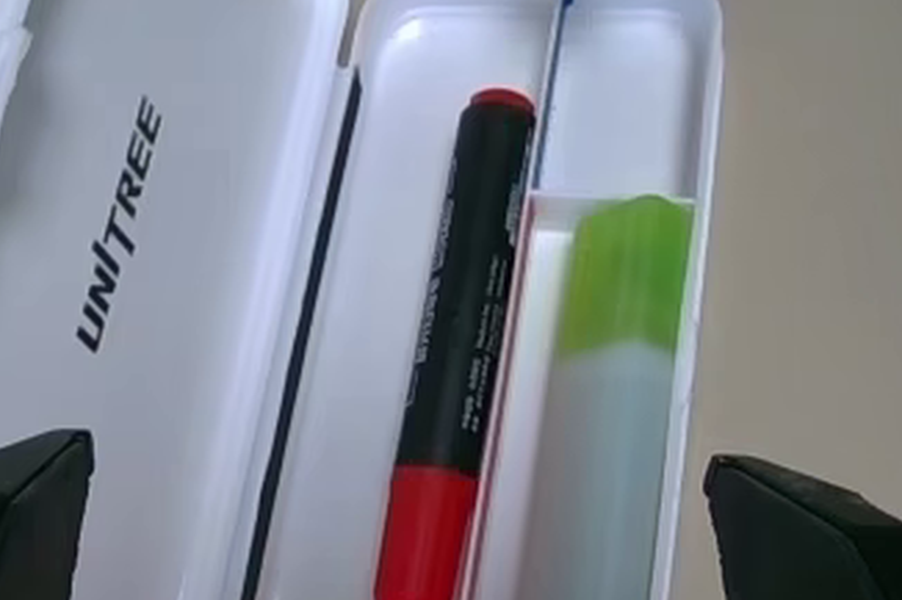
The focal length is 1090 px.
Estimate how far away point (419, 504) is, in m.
0.22
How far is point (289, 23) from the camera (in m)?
0.26
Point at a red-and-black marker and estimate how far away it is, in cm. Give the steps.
Pixel: (433, 485)
Edge pixels: (415, 352), (499, 367)
Span in pixels = √((499 - 415)² + (367 - 352)²) = 85 px
Physical span ≈ 1.8 cm
Depth = focal length × physical span / span in pixels = 1090 × 1.8 / 85 = 23.1 cm
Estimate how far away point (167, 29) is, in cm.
22.4
